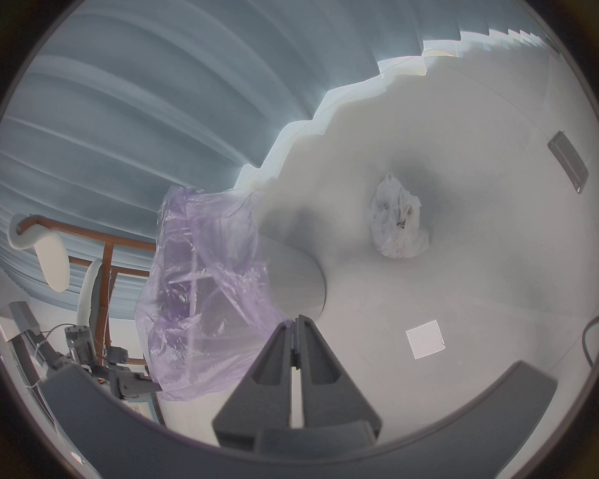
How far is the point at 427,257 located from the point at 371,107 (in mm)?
393

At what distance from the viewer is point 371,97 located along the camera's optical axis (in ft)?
1.09

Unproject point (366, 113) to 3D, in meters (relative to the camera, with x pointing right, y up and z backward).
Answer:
(0.175, 0.326, -0.331)

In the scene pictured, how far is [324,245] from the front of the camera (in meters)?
0.32

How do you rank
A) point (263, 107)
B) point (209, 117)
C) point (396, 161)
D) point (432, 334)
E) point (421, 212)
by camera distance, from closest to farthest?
1. point (432, 334)
2. point (421, 212)
3. point (396, 161)
4. point (209, 117)
5. point (263, 107)

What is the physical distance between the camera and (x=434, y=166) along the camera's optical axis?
218 millimetres

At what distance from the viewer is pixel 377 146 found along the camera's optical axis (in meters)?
0.30

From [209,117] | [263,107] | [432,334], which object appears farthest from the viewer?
[263,107]

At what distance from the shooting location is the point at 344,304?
26.8 cm

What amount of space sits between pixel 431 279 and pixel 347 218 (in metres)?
0.18

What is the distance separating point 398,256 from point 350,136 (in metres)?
0.31

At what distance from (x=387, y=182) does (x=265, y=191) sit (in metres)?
0.39

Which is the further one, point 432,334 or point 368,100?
point 368,100

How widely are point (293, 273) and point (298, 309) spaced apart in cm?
5.6

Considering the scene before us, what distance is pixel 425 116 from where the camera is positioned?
235 millimetres

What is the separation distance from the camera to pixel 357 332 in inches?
9.43

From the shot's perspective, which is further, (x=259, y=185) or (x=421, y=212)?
(x=259, y=185)

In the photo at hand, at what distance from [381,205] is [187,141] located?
56.8 cm

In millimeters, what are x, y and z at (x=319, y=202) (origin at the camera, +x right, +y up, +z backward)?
(47, 84, -354)

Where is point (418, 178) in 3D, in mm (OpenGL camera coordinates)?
(212, 109, -234)

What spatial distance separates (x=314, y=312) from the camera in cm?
26.9

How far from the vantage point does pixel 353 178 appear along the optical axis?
12.45 inches
